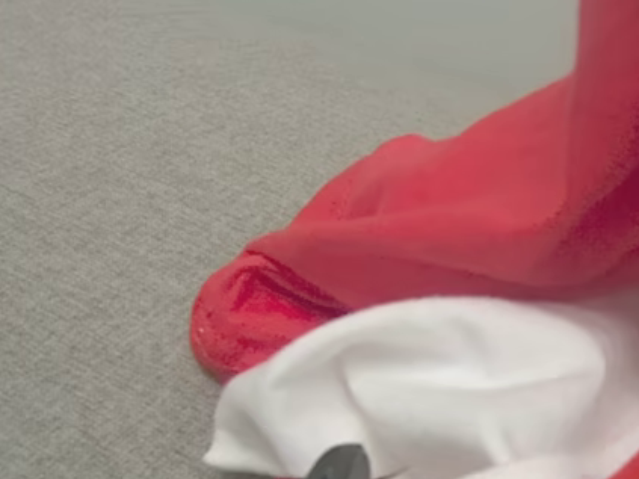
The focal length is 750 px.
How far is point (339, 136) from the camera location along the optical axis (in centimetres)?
27.0

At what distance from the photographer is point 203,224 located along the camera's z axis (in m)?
0.224

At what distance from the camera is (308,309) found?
15.9cm

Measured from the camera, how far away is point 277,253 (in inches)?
6.28

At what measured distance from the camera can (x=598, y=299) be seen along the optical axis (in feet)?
0.371

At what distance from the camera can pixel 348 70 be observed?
32.4 cm

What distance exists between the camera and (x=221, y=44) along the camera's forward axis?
35.0 cm

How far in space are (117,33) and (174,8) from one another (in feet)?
0.138

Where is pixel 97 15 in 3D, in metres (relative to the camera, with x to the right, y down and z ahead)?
(-0.093, -0.094, 0.386)

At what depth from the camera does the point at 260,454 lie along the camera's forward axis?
135 millimetres

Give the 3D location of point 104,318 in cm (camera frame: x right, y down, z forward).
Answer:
(-4.9, 1.9, 19.2)

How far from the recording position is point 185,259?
211mm

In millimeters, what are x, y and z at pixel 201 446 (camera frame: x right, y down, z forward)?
(-24, 42, 155)
